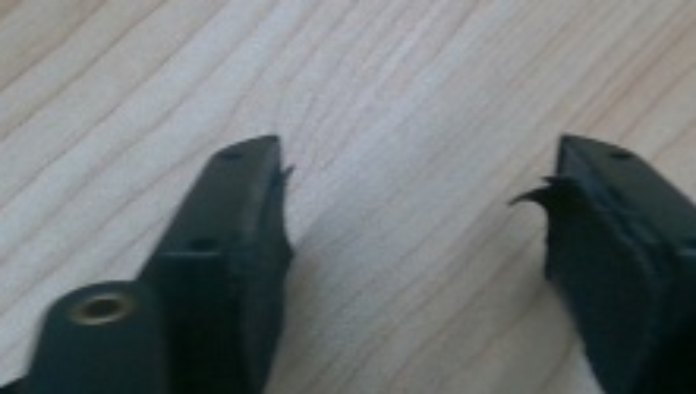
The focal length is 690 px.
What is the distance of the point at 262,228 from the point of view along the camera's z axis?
0.082m

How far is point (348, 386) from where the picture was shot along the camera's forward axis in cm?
10.1

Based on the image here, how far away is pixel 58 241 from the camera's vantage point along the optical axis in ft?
0.372

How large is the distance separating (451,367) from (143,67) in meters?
0.079

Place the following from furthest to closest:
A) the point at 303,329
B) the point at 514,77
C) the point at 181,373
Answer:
the point at 514,77 > the point at 303,329 > the point at 181,373

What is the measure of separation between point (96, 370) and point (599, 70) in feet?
0.340

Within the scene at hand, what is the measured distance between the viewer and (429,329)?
0.343 feet

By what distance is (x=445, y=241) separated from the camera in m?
0.112

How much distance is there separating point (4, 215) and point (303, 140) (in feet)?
0.169

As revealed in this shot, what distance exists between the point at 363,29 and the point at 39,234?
69 millimetres

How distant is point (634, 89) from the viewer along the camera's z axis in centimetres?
12.5

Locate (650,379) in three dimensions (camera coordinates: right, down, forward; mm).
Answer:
(32, 20, 72)

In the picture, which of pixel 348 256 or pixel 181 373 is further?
pixel 348 256

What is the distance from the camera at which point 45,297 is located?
0.356 ft

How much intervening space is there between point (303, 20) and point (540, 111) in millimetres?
49

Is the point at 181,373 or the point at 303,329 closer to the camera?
the point at 181,373

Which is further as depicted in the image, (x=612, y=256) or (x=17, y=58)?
(x=17, y=58)

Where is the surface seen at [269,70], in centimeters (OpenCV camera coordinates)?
(-1.5, -2.4, 12.9)

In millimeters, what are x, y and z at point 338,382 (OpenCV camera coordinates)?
(-1, 28, 101)

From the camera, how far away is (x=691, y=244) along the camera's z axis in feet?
0.225

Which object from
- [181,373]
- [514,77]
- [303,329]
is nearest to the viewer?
[181,373]

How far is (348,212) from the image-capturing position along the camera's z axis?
0.114 meters

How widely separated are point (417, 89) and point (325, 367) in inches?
2.12
